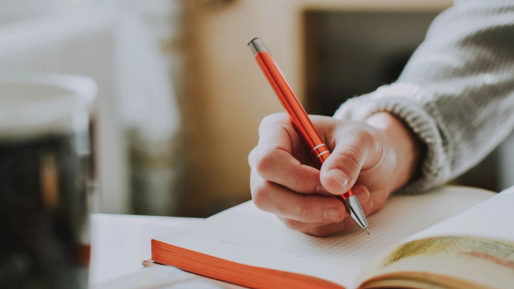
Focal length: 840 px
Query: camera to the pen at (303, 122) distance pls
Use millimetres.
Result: approximately 481 mm
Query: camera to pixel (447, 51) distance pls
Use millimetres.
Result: approximately 622 mm
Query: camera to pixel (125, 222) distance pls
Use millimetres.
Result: approximately 543 mm
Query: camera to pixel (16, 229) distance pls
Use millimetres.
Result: approximately 289 mm
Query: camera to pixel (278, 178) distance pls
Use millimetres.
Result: approximately 455 mm
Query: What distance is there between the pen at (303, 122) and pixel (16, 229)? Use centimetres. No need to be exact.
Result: approximately 22 cm
